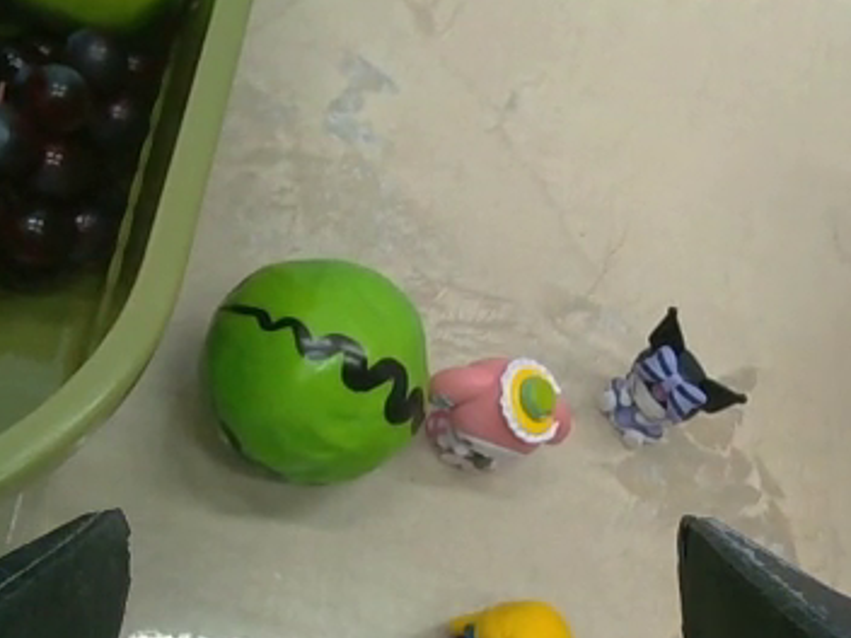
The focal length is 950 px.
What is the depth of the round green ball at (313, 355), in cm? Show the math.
Actual span ~ 7.7 cm
Edges: (300, 259), (332, 481)
Apparent span = sqrt((332 - 300)**2 + (481 - 259)**2) = 224 px
Distance = focal length * actual span / apparent span = 950 * 7.7 / 224 = 32.7 cm
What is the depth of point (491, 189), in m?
0.471
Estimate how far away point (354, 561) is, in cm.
36.3
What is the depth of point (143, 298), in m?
0.190
